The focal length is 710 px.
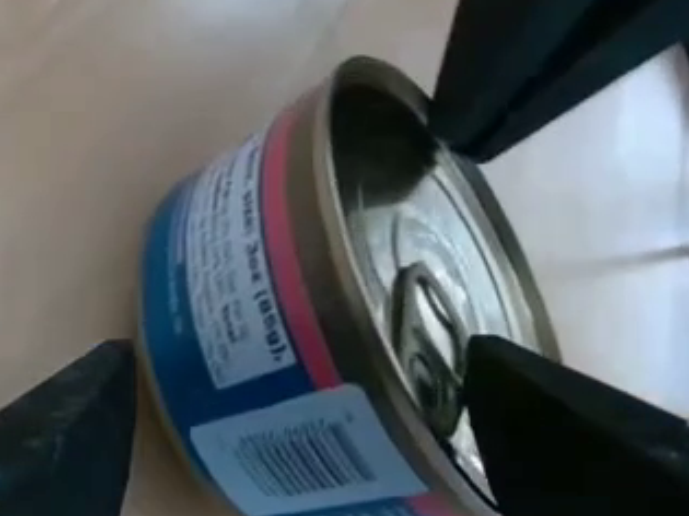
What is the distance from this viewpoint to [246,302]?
108 mm

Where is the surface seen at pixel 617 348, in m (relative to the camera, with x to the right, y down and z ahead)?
(0.125, 0.042, 0.359)

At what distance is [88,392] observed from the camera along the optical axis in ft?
0.269

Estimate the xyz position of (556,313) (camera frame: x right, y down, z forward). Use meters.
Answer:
(0.084, 0.023, 0.308)

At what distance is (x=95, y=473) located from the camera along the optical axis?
8.2 centimetres

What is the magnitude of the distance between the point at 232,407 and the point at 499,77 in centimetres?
9.3

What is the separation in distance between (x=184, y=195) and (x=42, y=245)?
27mm

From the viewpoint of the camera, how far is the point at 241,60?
178 millimetres

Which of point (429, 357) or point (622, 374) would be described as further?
point (622, 374)

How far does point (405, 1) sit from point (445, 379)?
0.563 ft

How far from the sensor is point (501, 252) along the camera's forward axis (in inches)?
6.29

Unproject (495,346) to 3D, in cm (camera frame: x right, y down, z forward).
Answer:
(2.0, 1.2, 10.4)

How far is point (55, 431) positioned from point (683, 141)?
0.564m

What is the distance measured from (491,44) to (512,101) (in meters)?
0.013

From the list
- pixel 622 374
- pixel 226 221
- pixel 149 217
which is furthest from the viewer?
pixel 622 374

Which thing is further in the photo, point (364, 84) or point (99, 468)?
point (364, 84)

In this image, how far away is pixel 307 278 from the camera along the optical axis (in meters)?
0.102

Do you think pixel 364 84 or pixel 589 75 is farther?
pixel 589 75

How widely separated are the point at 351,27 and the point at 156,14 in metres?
0.080

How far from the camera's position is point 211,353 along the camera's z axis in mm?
113

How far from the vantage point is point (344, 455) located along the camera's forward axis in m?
0.106

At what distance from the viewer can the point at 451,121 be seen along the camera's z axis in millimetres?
163

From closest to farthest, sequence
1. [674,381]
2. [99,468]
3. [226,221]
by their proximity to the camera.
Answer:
[99,468]
[226,221]
[674,381]
